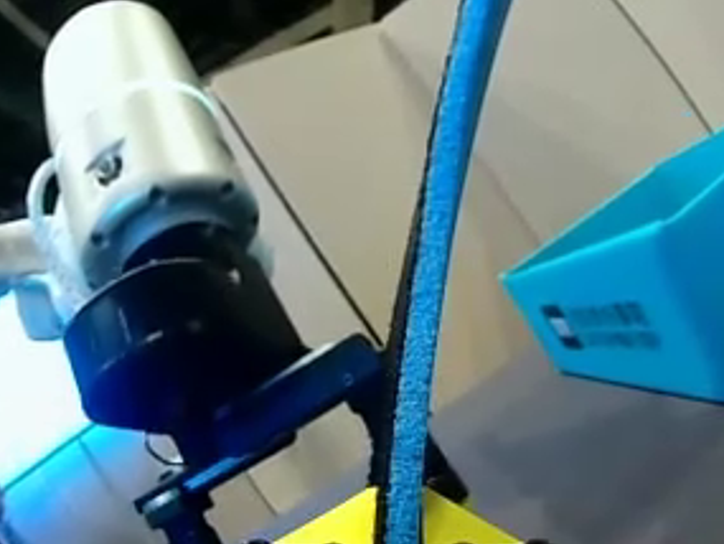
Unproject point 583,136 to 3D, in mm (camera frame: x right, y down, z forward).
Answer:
(790, -500, 1775)

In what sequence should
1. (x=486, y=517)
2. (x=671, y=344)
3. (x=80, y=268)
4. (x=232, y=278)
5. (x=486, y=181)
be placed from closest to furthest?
(x=232, y=278)
(x=80, y=268)
(x=671, y=344)
(x=486, y=517)
(x=486, y=181)

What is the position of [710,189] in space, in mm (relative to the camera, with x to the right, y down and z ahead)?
(220, -55, 286)

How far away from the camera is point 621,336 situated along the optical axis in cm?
41.4

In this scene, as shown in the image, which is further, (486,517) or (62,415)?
(62,415)

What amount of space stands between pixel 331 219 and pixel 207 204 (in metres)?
1.439

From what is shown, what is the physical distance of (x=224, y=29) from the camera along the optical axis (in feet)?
16.099

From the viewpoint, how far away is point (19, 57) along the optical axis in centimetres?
371.2

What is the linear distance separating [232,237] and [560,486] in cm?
31.0

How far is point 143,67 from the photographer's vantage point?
262mm

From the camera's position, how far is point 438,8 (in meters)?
1.869

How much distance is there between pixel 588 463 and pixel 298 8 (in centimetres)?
573.9

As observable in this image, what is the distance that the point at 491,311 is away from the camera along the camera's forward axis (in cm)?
173.5

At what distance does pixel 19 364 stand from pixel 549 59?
2.309 meters

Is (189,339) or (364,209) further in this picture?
(364,209)

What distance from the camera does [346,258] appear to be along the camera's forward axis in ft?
5.410

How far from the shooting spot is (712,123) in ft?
5.263

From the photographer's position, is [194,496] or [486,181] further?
[486,181]

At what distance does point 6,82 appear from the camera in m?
3.831

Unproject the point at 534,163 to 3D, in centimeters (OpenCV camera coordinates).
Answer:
(61.9, -39.5, 183.7)

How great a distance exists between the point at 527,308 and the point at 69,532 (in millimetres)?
1955

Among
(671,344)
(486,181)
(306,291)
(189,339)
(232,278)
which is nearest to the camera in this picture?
(189,339)

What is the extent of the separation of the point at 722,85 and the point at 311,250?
5.207ft
